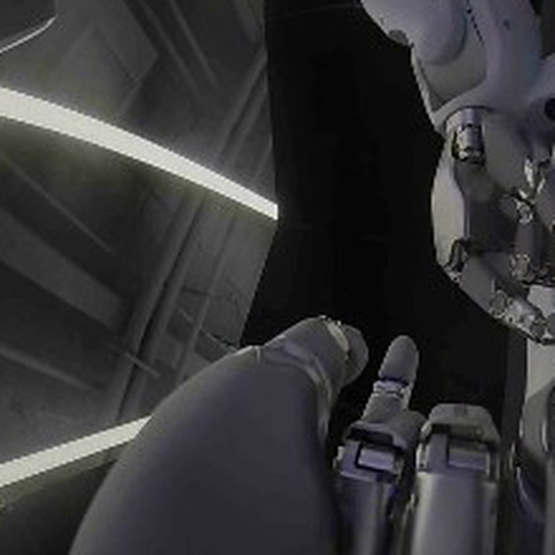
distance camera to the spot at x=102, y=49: 189 centimetres
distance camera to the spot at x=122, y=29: 196 centimetres
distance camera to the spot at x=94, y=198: 226 centimetres
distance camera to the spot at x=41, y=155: 183 centimetres
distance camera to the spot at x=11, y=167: 167 centimetres
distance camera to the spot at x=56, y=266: 209 centimetres
